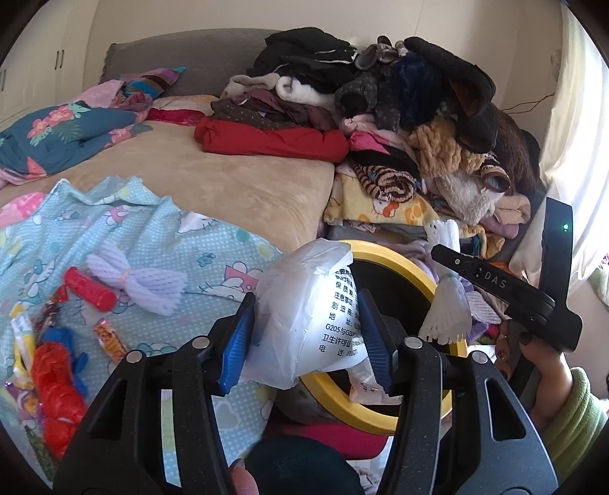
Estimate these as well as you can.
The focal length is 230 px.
Q: Is the spot at pixel (x=253, y=86) in front of the light blue cloth at pixel (x=125, y=224), as seen from the camera?
A: No
Q: Is the white plastic bag at pixel (x=304, y=305) in front of the bed at pixel (x=228, y=171), as seen from the camera?
A: Yes
Q: Is the spot at pixel (x=322, y=334) in front of the bin at pixel (x=396, y=263), as seen from the camera?
A: Yes
Q: Is the spot at pixel (x=205, y=94) in front of the spot at pixel (x=182, y=142), as seen from the camera?
A: No
Q: Is the spot at pixel (x=265, y=232) in front of the spot at pixel (x=343, y=385), as seen from the camera?
A: No
Q: What's the distance from my viewpoint to the spot at pixel (x=483, y=205) (metres)?
A: In camera coordinates, the spot at pixel (x=483, y=205) has a depth of 0.595 m.
